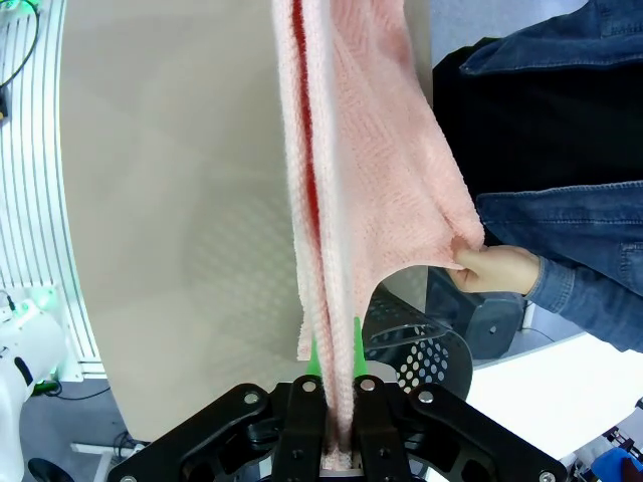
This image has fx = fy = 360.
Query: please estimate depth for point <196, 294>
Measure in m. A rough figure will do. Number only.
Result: 0.55
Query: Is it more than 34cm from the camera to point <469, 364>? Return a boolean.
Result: true
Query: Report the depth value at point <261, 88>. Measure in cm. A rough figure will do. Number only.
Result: 49
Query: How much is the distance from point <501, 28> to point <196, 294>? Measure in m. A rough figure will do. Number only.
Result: 1.77
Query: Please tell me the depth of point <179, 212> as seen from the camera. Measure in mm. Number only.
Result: 512
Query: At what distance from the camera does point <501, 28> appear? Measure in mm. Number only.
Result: 1388
